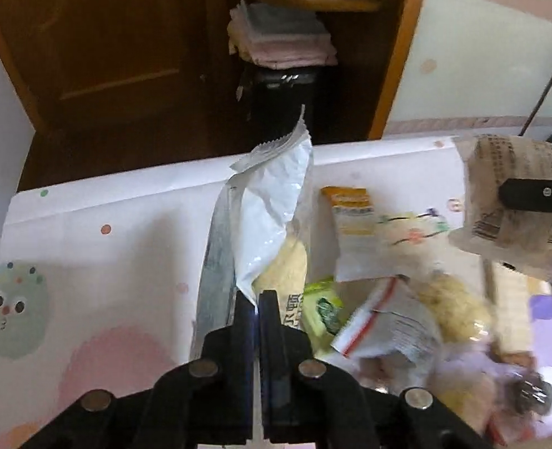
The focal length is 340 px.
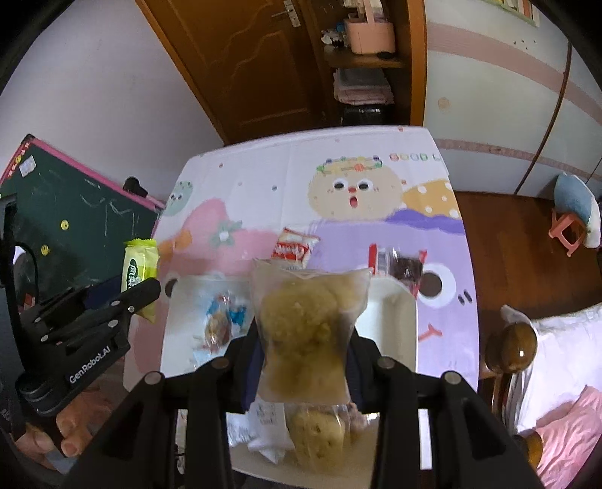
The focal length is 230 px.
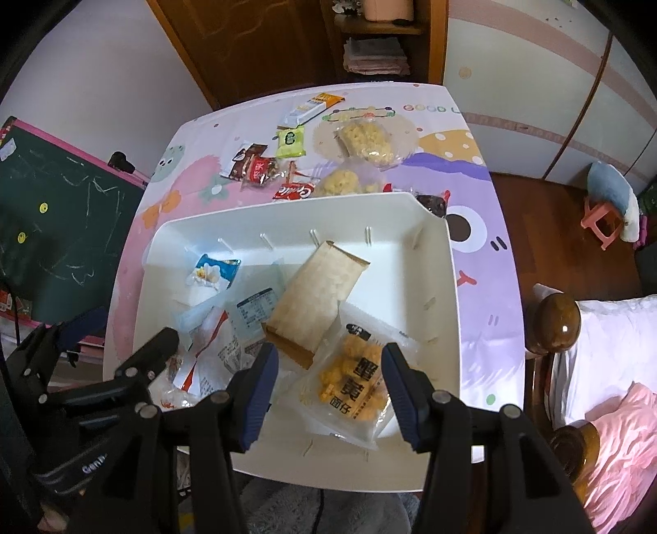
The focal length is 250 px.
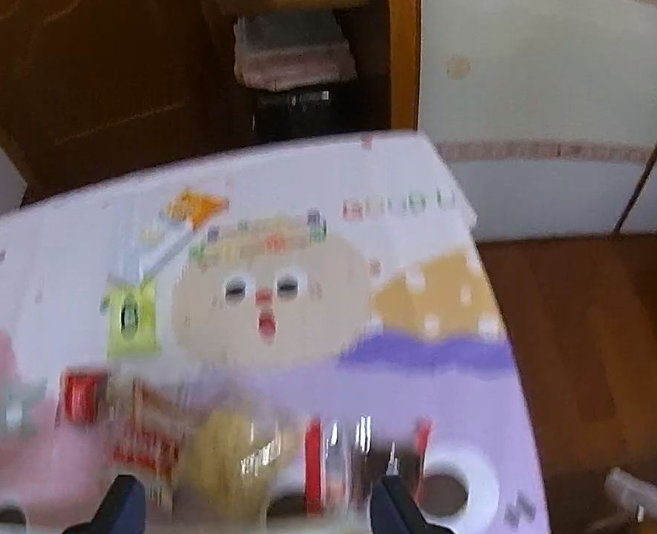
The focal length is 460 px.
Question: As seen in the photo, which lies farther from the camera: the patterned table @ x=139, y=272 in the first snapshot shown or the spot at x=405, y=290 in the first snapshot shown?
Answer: The patterned table @ x=139, y=272 in the first snapshot shown.

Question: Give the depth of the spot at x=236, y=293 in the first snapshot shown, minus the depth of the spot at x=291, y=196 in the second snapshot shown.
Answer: -30.1 cm.

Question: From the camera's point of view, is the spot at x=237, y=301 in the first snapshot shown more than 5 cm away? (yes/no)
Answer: Yes.

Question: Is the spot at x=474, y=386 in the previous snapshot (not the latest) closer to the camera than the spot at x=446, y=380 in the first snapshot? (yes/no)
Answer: Yes.

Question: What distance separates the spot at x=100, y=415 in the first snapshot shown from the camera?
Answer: ~5.9 cm.

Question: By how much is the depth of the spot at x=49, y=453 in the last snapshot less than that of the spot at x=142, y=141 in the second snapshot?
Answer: 57.2 cm.

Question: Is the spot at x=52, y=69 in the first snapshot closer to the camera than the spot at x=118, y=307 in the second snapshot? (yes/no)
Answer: No.

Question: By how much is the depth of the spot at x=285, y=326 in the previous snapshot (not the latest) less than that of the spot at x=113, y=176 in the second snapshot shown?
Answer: 49.9 cm.

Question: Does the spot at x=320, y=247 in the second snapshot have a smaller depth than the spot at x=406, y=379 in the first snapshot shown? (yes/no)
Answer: No.

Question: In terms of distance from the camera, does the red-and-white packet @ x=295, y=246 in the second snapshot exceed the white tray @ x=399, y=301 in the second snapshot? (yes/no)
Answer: Yes.

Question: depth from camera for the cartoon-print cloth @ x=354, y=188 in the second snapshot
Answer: ~39.3 cm.

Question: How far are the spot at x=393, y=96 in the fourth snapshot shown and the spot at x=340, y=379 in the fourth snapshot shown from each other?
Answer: ~66.6 cm.

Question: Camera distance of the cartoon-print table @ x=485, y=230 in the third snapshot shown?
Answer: ~26.9 cm.

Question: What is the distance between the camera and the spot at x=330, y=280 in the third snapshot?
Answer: ~26.0 cm.

